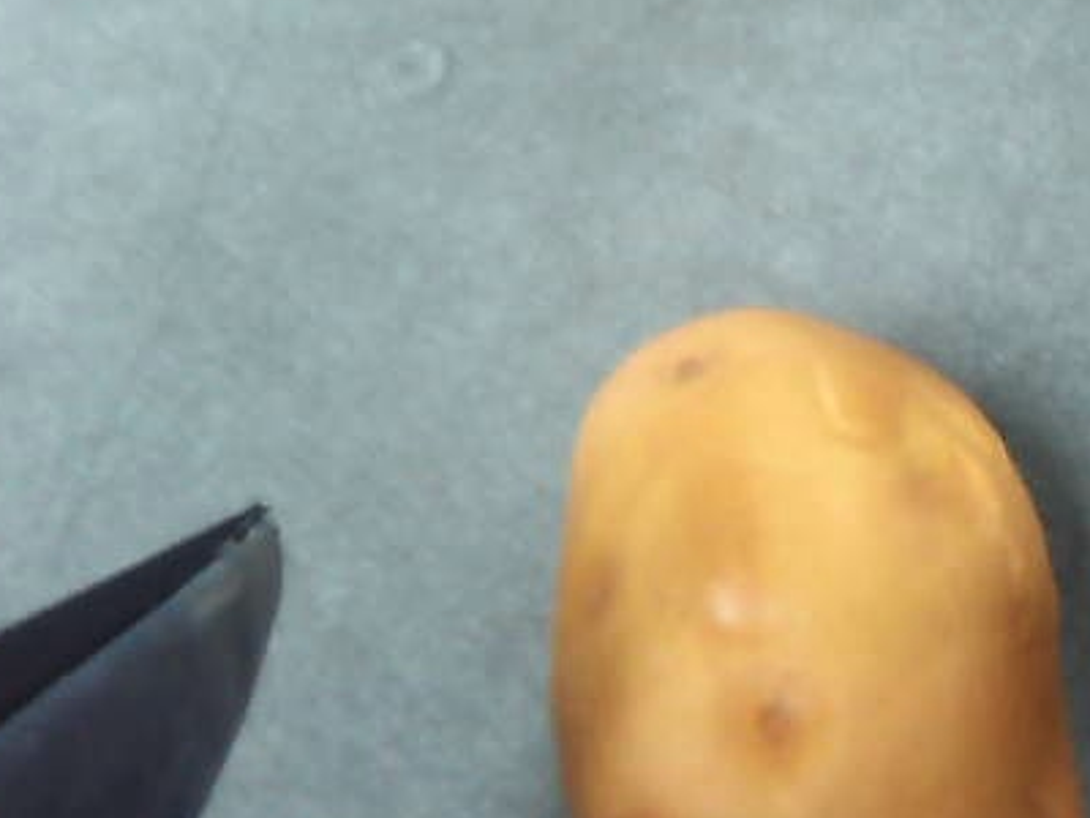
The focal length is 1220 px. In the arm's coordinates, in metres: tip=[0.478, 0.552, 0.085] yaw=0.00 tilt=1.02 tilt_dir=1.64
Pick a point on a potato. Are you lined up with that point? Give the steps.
Potato: at (813, 644)
Going straight down, the gripper lands at: (723, 538)
Error right in the picture ≈ 0.009 m
Error up in the picture ≈ -0.015 m
Picture right, in the arm's axes = (cos(yaw), sin(yaw)) = (cos(0.00), sin(0.00)) = (1.000, 0.000)
Picture up, in the arm's axes = (-sin(yaw), cos(yaw)) = (0.000, 1.000)
Move = error right * picture right + error up * picture up = 0.009 * (1.000, 0.000) + (-0.015) * (0.000, 1.000) = (0.009, -0.015) m
Target = tip + move = (0.478, 0.552) + (0.009, -0.015) = (0.487, 0.537) m
Length of the move = sqrt(0.009^2 + (-0.015)^2) = 0.017 m
Lined up (within 0.02 m)? 0.017 < 0.02, so yes
